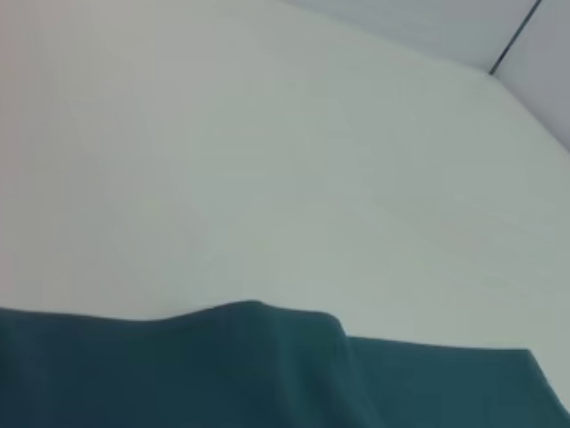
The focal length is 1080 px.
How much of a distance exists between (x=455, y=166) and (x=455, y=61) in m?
0.281

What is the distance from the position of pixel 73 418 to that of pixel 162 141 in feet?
0.875

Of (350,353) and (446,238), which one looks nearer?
(350,353)

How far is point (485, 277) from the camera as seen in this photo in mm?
731

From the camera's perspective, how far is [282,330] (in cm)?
51.3

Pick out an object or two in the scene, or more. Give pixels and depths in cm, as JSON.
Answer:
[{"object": "table", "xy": [203, 138], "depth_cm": 68.5}]

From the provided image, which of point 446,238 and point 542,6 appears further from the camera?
point 542,6

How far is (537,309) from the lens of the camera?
0.730 metres

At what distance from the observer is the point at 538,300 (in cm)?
74.3

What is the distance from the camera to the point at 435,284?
68.2cm

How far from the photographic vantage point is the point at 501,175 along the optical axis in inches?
36.07

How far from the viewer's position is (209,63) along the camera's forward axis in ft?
2.594

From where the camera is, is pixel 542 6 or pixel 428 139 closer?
pixel 428 139

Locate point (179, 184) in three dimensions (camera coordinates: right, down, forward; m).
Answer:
(-0.060, -0.017, 0.620)

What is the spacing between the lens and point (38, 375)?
428 millimetres

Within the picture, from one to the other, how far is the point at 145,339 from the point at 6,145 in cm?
14.7

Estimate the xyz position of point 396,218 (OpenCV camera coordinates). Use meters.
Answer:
(0.075, 0.003, 0.733)

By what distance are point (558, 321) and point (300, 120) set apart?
0.232 metres
